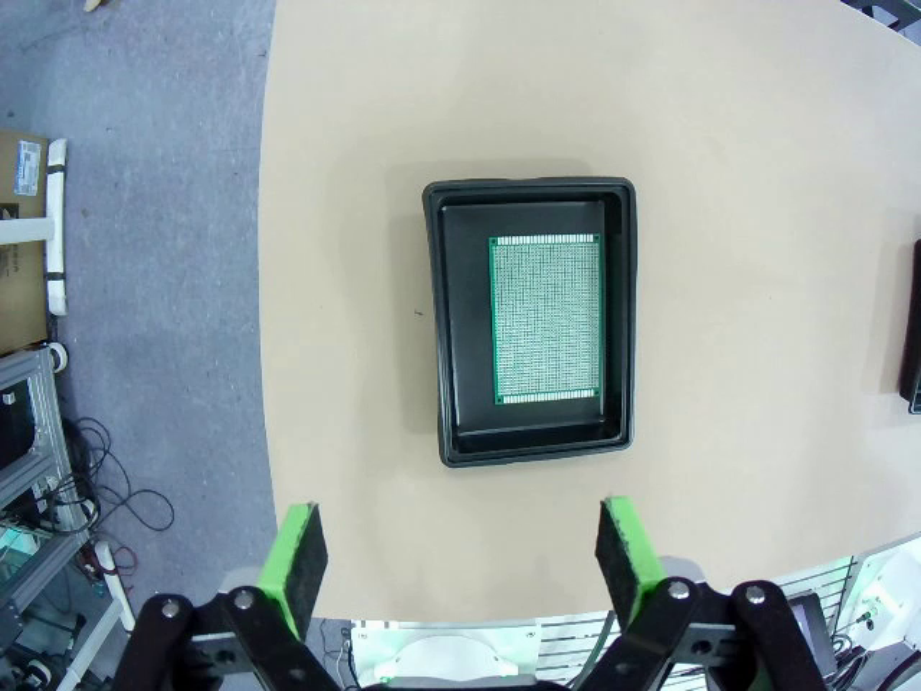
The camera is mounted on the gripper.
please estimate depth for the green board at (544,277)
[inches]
13.9 inches
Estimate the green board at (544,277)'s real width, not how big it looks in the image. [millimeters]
79 millimeters
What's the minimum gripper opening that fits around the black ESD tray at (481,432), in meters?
0.131 meters
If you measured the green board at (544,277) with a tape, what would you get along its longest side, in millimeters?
119 millimeters
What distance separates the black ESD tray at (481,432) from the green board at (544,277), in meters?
0.120 meters
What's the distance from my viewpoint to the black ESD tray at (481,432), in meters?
0.375 meters
